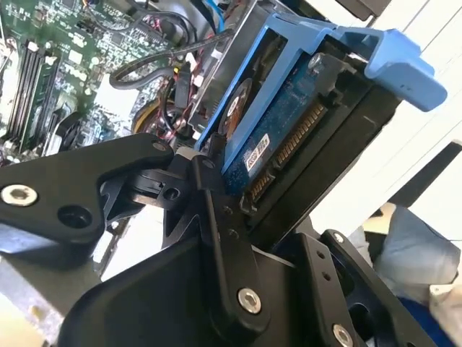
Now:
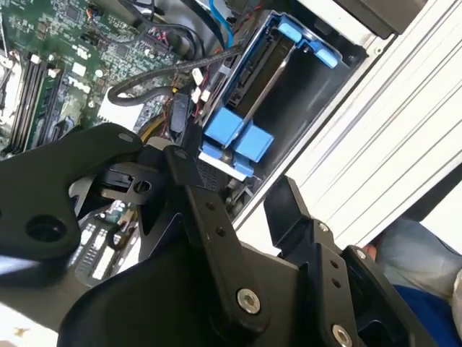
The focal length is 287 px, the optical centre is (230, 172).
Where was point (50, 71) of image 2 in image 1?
[47, 58]
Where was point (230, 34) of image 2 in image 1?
[221, 19]
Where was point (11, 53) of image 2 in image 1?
[8, 40]
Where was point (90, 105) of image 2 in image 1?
[87, 92]
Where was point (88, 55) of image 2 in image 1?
[84, 43]
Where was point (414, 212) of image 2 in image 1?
[403, 198]
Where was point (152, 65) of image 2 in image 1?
[147, 52]
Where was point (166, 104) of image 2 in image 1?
[160, 90]
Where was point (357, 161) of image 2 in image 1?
hidden
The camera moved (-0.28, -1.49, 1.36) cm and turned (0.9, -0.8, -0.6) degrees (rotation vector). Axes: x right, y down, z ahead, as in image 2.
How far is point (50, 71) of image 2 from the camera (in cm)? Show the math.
In image 1: (47, 58)
Lens distortion: small
Corrected for the turn = (47, 58) rotated by (-0.9, 0.8, 0.6) degrees = (55, 62)
Parallax in y = 62 − 71 = -9 px, too small to triangulate
Depth by eye ≈ 31.9 cm
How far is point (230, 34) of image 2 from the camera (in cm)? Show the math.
In image 1: (221, 19)
Lens distortion: small
Corrected for the turn = (221, 19) rotated by (-0.9, 0.8, 0.6) degrees = (227, 25)
Parallax in y = 25 − 34 = -9 px, too small to triangulate
Depth by eye ≈ 23.2 cm
